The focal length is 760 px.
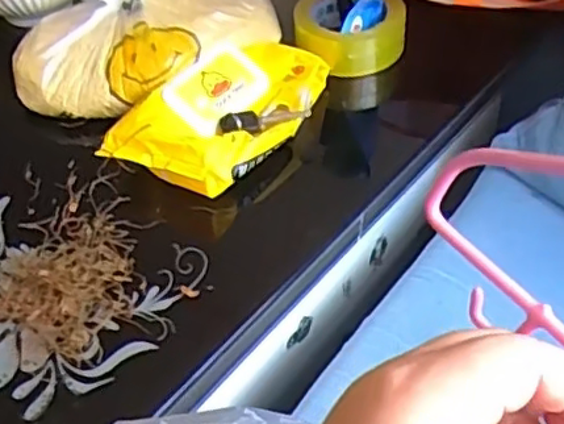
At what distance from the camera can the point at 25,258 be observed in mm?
595

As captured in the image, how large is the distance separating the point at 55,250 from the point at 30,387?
122 mm

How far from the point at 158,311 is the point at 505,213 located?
1.082ft

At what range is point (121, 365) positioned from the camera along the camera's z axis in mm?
528

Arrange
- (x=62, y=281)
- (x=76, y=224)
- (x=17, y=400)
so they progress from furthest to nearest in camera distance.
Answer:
(x=76, y=224), (x=62, y=281), (x=17, y=400)

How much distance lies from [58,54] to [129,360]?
332 mm

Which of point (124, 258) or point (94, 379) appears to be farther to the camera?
point (124, 258)

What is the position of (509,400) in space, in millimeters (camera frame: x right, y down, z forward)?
(61, 50, 207)

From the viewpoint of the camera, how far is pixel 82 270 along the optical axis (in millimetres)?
576

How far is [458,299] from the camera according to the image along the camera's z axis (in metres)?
0.616

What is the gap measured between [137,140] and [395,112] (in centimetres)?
39.5

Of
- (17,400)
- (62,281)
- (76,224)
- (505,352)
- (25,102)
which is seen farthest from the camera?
(25,102)

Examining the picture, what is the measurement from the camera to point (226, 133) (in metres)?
0.630

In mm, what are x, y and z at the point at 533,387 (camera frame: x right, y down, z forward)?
(68, 47, 210)

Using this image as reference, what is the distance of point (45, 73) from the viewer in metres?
0.716

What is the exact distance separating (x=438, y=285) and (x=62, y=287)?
298mm

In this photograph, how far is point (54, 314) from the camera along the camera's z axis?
551 millimetres

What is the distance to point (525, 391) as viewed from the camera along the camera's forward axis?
0.209 metres

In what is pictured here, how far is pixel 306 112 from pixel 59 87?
235 millimetres

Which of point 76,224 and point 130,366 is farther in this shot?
point 76,224

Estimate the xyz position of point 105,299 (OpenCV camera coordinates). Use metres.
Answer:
(-0.131, 0.065, 0.563)

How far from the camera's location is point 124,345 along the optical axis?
53.8 cm
